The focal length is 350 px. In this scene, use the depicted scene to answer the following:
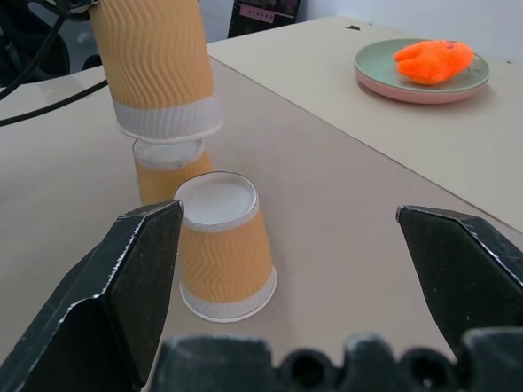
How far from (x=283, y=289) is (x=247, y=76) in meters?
0.439

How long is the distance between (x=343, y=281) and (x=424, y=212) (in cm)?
19.3

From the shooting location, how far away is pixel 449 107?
0.484 metres

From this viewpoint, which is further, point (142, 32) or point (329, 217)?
point (329, 217)

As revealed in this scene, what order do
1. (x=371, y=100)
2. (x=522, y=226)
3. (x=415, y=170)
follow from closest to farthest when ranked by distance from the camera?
(x=522, y=226), (x=415, y=170), (x=371, y=100)

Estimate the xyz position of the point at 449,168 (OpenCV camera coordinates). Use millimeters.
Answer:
(206, -31, 380)

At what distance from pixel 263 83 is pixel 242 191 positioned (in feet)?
1.315

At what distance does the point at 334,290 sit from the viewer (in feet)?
0.871

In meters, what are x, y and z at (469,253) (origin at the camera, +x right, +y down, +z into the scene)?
(0.042, 0.012, 0.070)

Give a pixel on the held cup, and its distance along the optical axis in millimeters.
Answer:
[158,56], 194 millimeters

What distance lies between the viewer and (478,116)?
46.5cm

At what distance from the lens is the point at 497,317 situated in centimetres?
6.4

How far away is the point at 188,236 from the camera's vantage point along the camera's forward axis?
20.6 centimetres

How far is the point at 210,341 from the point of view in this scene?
51 mm

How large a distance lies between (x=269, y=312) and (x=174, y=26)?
0.194m

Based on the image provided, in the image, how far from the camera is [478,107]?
1.590ft

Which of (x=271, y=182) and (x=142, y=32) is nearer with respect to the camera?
(x=142, y=32)

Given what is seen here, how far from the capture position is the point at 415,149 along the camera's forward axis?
411 millimetres
